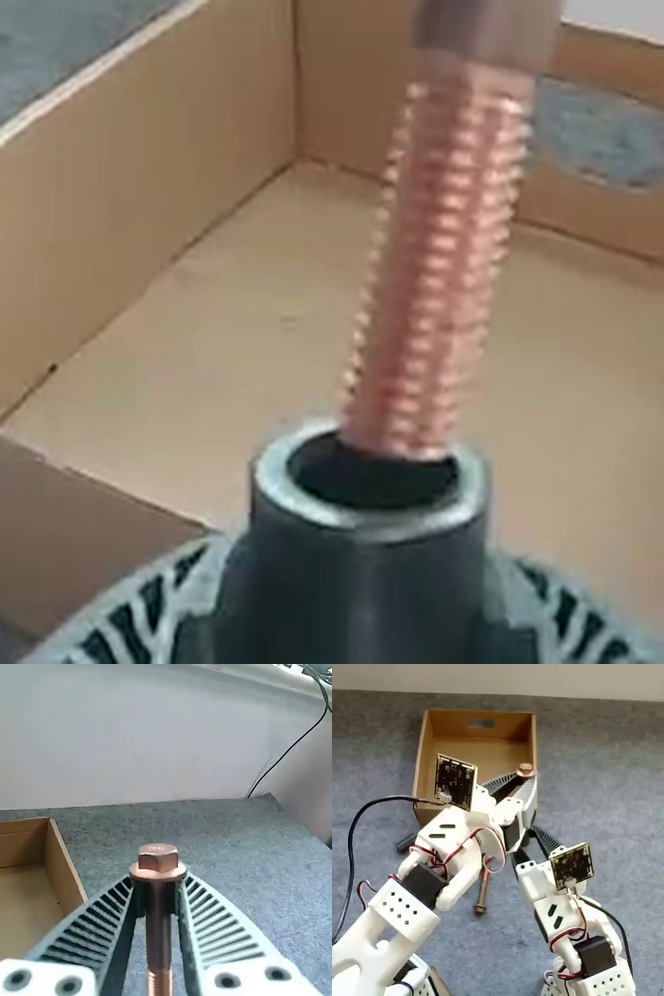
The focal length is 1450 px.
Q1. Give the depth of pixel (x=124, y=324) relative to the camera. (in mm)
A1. It's about 386 millimetres away.

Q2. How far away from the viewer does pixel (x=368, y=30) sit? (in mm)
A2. Looks like 403 millimetres.

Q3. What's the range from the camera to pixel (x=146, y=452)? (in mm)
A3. About 352 millimetres from the camera.

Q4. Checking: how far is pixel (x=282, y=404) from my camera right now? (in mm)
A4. 366 millimetres or so.

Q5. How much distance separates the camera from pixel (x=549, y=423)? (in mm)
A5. It's roughly 358 millimetres from the lens.

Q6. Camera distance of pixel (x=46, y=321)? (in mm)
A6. Estimated at 358 millimetres.

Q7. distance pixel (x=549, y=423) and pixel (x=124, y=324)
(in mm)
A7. Looks like 113 millimetres.

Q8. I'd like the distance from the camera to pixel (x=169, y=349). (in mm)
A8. Pixel (x=169, y=349) sits about 380 millimetres away.

